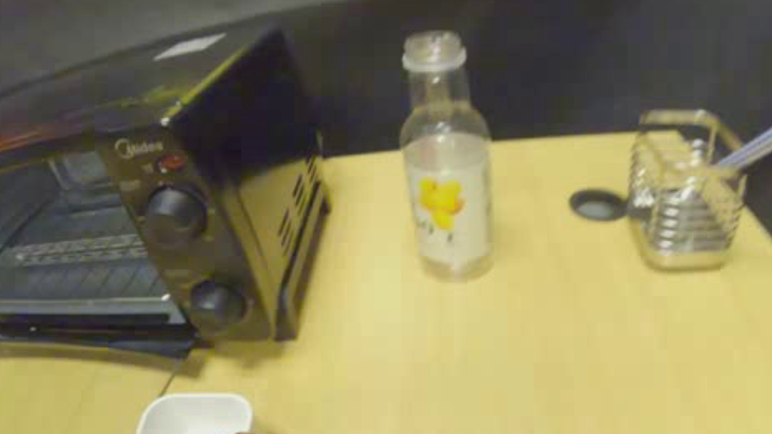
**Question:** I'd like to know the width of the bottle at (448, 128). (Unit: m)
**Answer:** 0.06 meters

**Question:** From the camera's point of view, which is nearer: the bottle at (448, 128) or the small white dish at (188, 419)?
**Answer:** The small white dish

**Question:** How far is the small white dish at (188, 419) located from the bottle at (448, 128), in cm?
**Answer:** 26 centimeters

